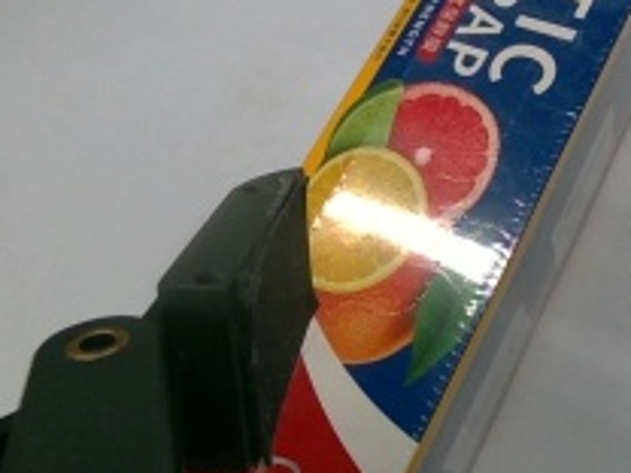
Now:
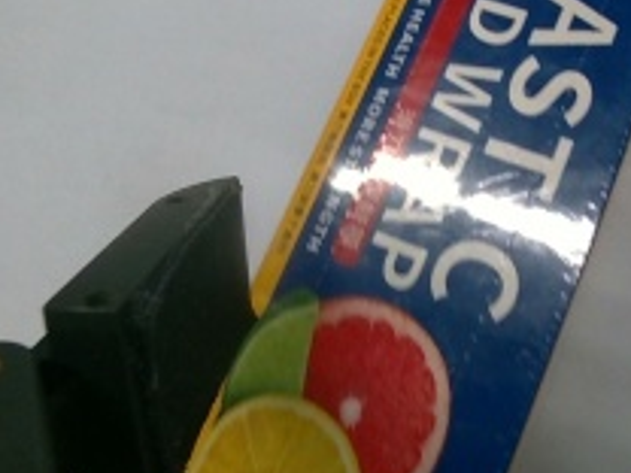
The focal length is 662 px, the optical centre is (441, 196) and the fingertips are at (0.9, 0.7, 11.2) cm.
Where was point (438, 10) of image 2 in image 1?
out of view
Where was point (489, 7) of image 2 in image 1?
out of view
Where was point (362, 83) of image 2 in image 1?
out of view
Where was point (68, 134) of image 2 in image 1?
[201, 54]
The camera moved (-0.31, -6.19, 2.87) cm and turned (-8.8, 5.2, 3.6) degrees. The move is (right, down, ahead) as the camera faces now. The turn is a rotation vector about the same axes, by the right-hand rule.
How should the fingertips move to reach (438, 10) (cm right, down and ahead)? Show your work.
Match in image 1: out of view, so can't triangulate
Estimated depth ≈ 12.0 cm
Right of the camera = (x - centre x) * depth / focal length = (438 - 441) * 12.0 / 662 = -0.1 cm
Down from the camera = (y - centre y) * depth / focal length = (10 - 196) * 12.0 / 662 = -3.4 cm
Offset = (right, down, depth) - fingertips = (-0.1, -3.4, 12.0) - (0.9, 0.7, 11.2) = (-1.0, -4.1, 0.8) cm
Between the fingers? no
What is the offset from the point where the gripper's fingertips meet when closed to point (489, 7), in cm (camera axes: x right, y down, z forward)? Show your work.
Match in image 1: out of view, so can't triangulate
Estimated depth ≈ 11.8 cm
Right of the camera = (x - centre x) * depth / focal length = (489 - 441) * 11.8 / 662 = 0.9 cm
Down from the camera = (y - centre y) * depth / focal length = (7 - 196) * 11.8 / 662 = -3.4 cm
Offset = (right, down, depth) - fingertips = (0.9, -3.4, 11.8) - (0.9, 0.7, 11.2) = (0.0, -4.1, 0.6) cm
Between the fingers? no
